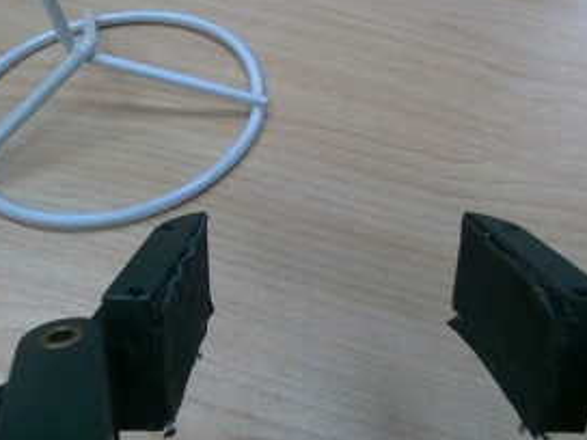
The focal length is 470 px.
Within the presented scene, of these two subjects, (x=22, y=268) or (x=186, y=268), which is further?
(x=22, y=268)

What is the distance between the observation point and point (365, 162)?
189mm

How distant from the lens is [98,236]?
0.169m

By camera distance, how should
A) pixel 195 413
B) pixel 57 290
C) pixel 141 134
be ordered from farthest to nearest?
pixel 141 134
pixel 57 290
pixel 195 413

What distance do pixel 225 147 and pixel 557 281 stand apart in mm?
146

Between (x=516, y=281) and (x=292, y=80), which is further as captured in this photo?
(x=292, y=80)

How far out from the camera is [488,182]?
18.3 cm

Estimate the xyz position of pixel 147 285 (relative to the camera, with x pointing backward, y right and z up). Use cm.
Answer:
(-7.0, -2.2, -1.0)

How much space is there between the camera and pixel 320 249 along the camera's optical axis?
16.6 cm

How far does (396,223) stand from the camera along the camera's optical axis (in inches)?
6.77

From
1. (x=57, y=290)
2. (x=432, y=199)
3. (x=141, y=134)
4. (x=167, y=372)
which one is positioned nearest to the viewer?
(x=167, y=372)

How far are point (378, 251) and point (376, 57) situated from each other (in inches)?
4.38

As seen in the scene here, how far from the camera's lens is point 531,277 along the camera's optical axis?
76 mm

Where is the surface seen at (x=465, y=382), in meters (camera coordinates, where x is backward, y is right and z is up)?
(-0.139, 0.051, -0.048)

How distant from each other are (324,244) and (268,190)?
0.032 m

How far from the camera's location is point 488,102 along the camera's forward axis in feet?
0.686

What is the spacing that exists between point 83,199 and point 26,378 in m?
0.133

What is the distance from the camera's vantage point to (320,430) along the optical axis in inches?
5.17

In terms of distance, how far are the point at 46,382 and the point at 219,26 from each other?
213mm

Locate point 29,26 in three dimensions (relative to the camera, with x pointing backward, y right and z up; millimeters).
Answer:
(-246, -140, 103)

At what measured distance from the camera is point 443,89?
214 mm

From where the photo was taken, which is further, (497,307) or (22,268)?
(22,268)

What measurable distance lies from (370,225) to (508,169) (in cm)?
6.4
